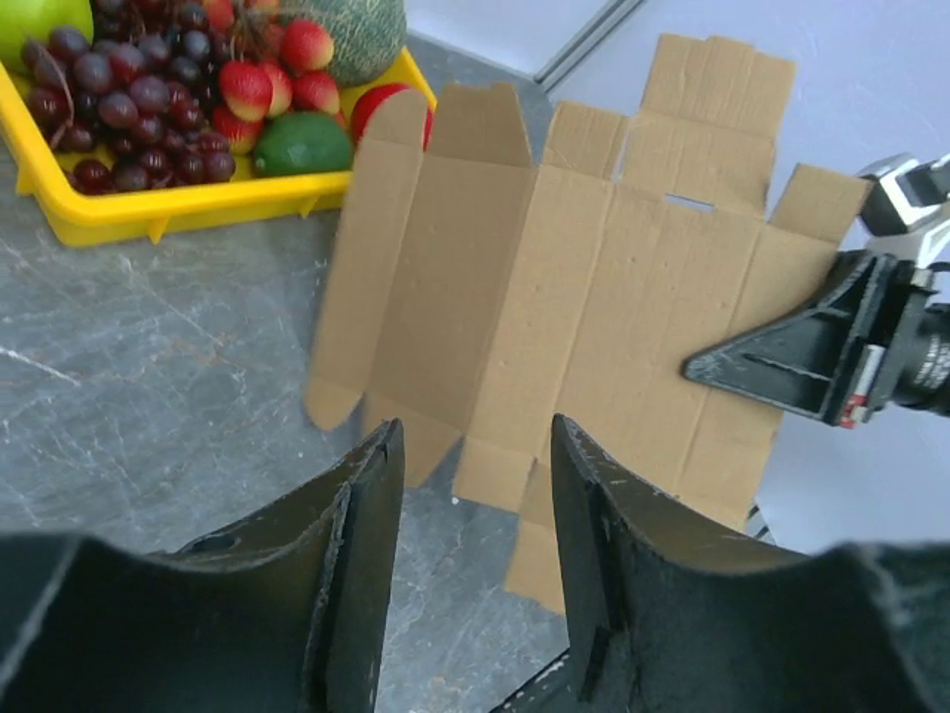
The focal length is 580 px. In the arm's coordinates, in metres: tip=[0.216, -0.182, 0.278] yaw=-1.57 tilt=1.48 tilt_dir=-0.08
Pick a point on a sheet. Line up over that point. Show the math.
Sheet: pixel (594, 297)
Going straight down, the gripper lands at: (179, 600)
Offset right in the picture ≈ 0.142 m
Offset up in the picture ≈ 0.158 m
Picture right, in the arm's axes = (cos(yaw), sin(yaw)) = (cos(-1.57), sin(-1.57)) = (0.001, -1.000)
Picture up, in the arm's axes = (-sin(yaw), cos(yaw)) = (1.000, 0.001)
Move = offset right * picture right + offset up * picture up = 0.142 * (0.001, -1.000) + 0.158 * (1.000, 0.001) = (0.158, -0.142) m
Goal = tip + move = (0.216, -0.182) + (0.158, -0.142) = (0.374, -0.324) m
Distance to move = sqrt(0.158^2 + (-0.142)^2) = 0.212 m
Already lined up (within 0.02 m)? 0.212 >= 0.02, so no
